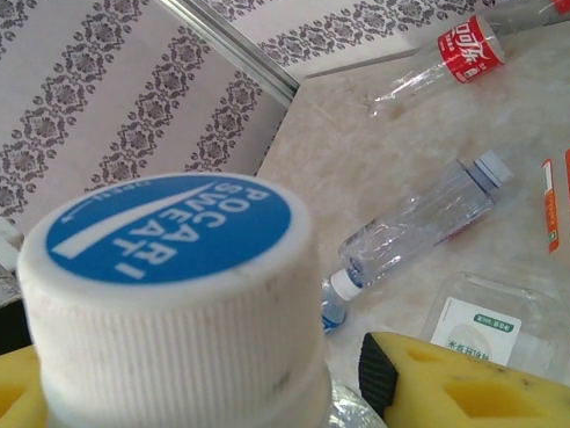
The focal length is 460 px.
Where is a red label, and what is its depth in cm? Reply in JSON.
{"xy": [463, 49], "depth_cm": 49.3}
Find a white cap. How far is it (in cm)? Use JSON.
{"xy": [170, 287], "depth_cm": 5.3}
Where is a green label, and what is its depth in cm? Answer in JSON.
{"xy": [482, 319], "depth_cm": 34.0}
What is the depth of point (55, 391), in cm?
6.1
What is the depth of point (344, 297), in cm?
49.1
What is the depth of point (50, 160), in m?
0.700
